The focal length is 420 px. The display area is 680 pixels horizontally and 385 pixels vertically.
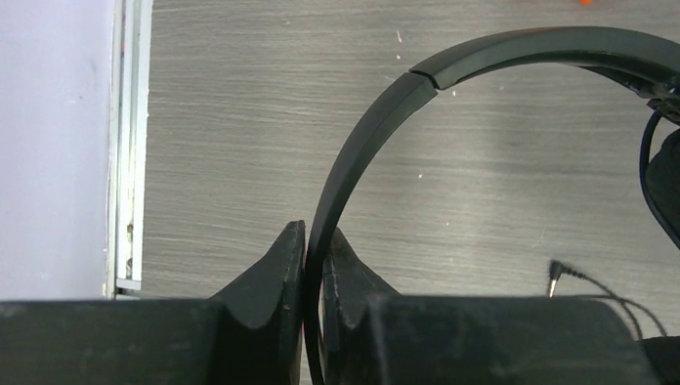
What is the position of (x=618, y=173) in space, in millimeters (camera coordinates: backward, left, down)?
(-329, -212, -15)

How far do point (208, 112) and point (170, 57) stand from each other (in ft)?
0.228

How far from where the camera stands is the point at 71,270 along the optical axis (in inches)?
17.24

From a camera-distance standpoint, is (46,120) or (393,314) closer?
(393,314)

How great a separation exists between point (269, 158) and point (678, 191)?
30.8cm

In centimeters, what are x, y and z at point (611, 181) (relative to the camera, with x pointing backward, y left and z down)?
(-33.1, -20.7, -0.9)

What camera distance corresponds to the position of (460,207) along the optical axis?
13.97 inches

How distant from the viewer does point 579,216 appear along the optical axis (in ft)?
1.105

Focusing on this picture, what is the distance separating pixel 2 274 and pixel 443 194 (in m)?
0.396

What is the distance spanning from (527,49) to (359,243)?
284 millimetres

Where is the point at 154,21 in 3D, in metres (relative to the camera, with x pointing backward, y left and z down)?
(-0.403, 0.183, -0.170)

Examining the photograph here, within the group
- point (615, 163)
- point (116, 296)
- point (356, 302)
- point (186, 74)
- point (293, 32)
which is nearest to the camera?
point (356, 302)

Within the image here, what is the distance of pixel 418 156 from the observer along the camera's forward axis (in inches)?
14.14

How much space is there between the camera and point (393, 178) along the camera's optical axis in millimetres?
365

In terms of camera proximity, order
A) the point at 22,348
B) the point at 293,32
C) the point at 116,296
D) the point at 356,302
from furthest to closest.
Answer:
the point at 116,296 > the point at 293,32 > the point at 356,302 > the point at 22,348

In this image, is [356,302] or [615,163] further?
[615,163]

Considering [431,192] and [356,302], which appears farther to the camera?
[431,192]

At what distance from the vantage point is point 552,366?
3.2cm

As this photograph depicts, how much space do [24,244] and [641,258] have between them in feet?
1.733

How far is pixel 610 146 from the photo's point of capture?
32.9cm

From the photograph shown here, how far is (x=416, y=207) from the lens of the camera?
0.362 meters

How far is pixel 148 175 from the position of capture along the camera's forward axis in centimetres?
41.4

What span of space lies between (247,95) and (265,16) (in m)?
0.074
